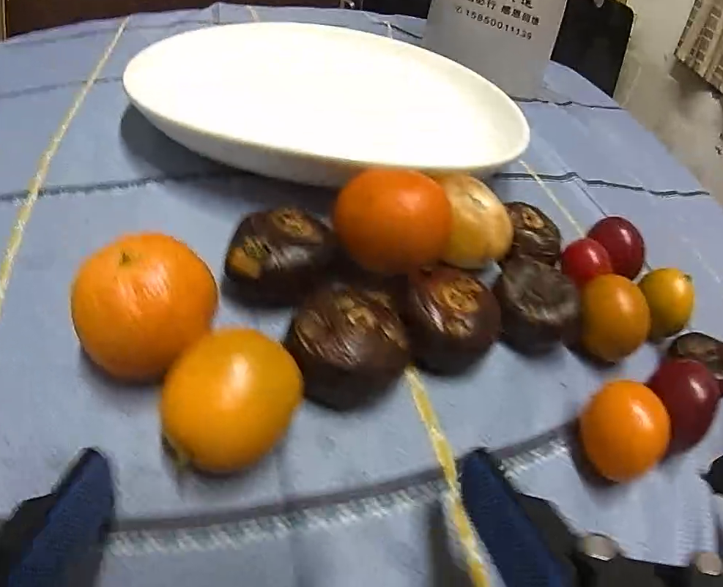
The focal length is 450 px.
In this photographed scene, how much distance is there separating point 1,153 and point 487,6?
0.421 meters

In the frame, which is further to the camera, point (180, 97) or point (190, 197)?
point (180, 97)

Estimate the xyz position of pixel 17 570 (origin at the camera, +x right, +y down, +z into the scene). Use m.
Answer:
(-0.057, 0.047, 0.049)

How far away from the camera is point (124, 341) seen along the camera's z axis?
4.34 inches

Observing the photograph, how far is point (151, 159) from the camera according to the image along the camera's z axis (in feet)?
0.713

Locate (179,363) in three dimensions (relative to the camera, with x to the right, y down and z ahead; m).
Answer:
(-0.047, 0.018, 0.110)

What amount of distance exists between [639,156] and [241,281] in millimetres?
451

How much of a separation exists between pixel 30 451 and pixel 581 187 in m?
0.360

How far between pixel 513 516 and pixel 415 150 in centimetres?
22.2

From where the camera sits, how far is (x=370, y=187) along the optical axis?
0.528 feet

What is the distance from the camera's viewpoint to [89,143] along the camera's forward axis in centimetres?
22.0

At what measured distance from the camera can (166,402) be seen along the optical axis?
0.343ft

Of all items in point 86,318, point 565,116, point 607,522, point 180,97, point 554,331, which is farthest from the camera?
point 565,116

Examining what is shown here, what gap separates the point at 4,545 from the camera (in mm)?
53

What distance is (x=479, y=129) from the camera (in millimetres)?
294

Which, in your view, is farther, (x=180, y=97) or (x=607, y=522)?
(x=180, y=97)

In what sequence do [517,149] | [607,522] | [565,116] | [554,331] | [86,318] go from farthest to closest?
[565,116], [517,149], [554,331], [607,522], [86,318]

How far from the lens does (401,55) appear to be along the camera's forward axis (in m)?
0.349

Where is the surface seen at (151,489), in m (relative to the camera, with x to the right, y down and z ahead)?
(-0.059, 0.056, 0.110)

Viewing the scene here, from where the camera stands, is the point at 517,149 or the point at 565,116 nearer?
the point at 517,149

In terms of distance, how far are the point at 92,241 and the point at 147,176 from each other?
5.4 centimetres

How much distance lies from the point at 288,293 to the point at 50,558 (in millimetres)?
114

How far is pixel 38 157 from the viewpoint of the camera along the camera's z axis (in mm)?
205
